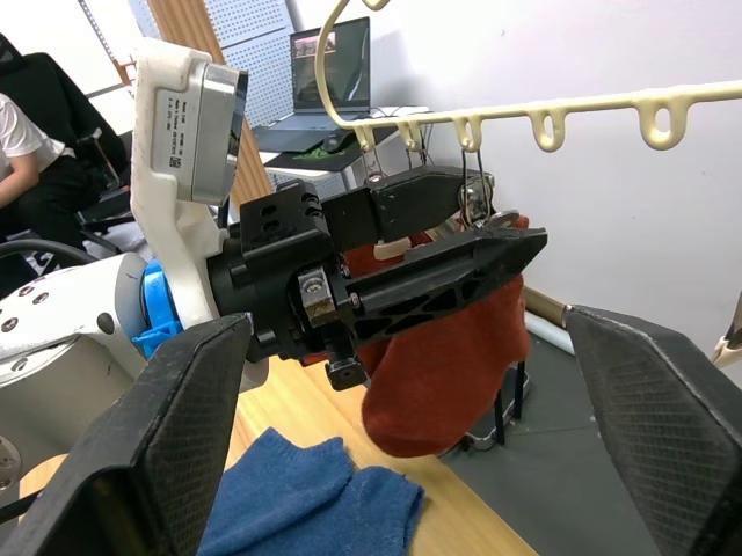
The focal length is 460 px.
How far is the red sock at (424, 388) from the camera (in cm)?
24.1
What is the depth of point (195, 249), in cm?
14.4
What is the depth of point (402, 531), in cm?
29.8
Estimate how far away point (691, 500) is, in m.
0.065
